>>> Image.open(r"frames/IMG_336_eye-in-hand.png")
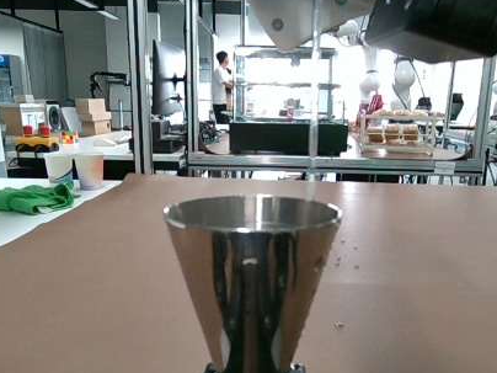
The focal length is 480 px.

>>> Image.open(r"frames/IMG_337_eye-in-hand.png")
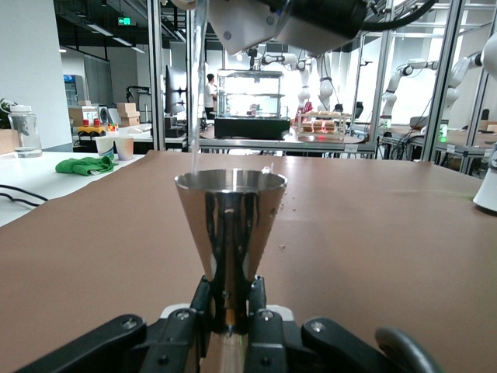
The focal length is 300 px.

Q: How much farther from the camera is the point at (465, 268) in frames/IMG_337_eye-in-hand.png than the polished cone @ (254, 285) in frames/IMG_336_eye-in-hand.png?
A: 31.1 cm
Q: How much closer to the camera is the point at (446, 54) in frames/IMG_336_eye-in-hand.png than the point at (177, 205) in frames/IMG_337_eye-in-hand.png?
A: 39.5 cm
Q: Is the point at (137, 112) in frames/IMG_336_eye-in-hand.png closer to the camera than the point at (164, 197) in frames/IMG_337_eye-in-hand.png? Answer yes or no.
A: no
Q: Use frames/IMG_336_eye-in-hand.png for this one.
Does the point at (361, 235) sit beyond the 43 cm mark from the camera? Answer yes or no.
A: yes
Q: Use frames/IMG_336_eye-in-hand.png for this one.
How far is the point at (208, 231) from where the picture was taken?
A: 11.0 cm
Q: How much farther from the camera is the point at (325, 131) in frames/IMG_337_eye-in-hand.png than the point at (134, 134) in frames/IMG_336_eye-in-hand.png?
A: 81.9 cm
